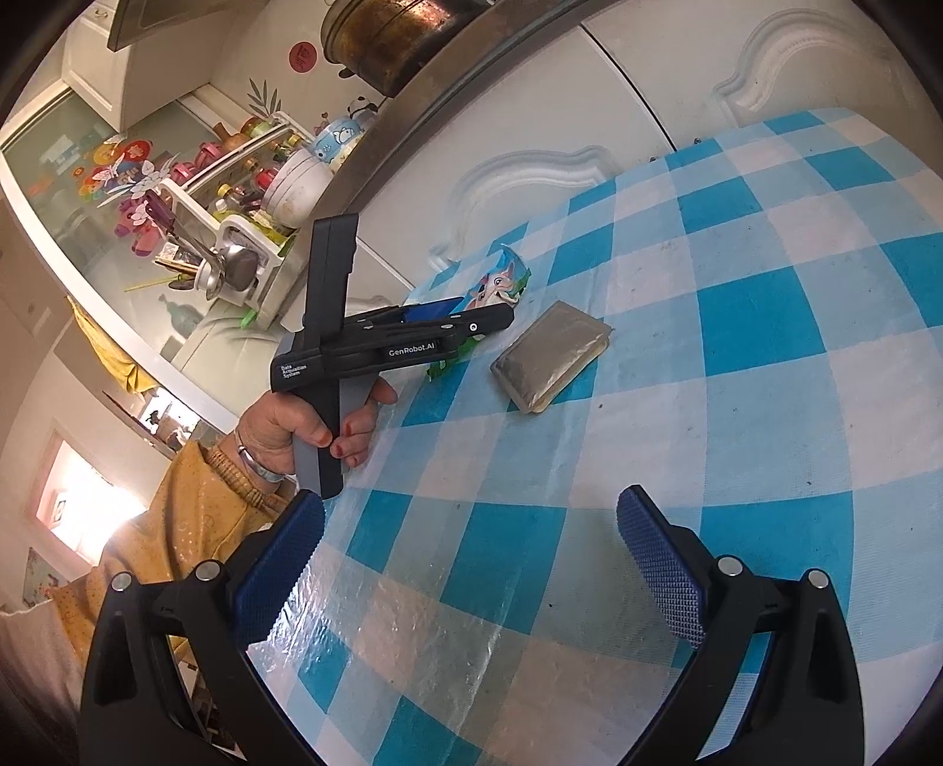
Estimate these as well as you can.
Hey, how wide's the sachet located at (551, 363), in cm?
Around 6.4cm, I'd say.

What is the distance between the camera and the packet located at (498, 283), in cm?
About 29.0cm from the camera.

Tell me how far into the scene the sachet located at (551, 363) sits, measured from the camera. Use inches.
About 7.5in.

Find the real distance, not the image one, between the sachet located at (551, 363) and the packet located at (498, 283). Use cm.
It comes to 12.5cm.

